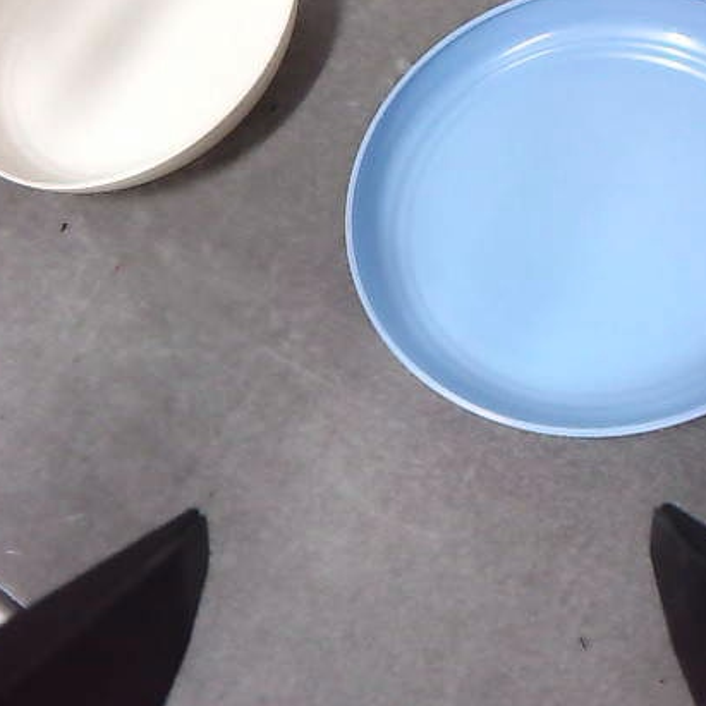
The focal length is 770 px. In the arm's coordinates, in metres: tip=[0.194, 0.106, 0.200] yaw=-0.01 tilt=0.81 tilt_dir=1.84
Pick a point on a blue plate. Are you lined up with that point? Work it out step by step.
Blue plate: pixel (603, 205)
Spot straight below the gripper: (564, 615)
Error right in the image ≈ 0.027 m
Error up in the image ≈ 0.161 m
Image right, in the arm's axes = (cos(yaw), sin(yaw)) = (cos(-0.01), sin(-0.01)) = (1.000, -0.010)
Image up, in the arm's axes = (-sin(yaw), cos(yaw)) = (0.010, 1.000)
Move = error right × image right + error up × image up = 0.027 × (1.000, -0.010) + 0.161 × (0.010, 1.000) = (0.029, 0.161) m
Target = tip + move = (0.194, 0.106) + (0.029, 0.161) = (0.223, 0.267) m
Length of the move = √(0.029² + 0.161²) = 0.164 m
Lined up (within 0.02 m)? 0.164 ≥ 0.02, so no
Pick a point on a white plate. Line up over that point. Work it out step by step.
White plate: pixel (122, 48)
Spot straight below the gripper: (564, 615)
Error right in the image ≈ -0.215 m
Error up in the image ≈ 0.287 m
Image right, in the arm's axes = (cos(yaw), sin(yaw)) = (cos(-0.01), sin(-0.01)) = (1.000, -0.010)
Image up, in the arm's axes = (-sin(yaw), cos(yaw)) = (0.010, 1.000)
Move = error right × image right + error up × image up = -0.215 × (1.000, -0.010) + 0.287 × (0.010, 1.000) = (-0.212, 0.289) m
Target = tip + move = (0.194, 0.106) + (-0.212, 0.289) = (-0.018, 0.395) m
Length of the move = √((-0.212)² + 0.289²) = 0.358 m
Lined up to begin with (within 0.02 m)? 0.358 ≥ 0.02, so no
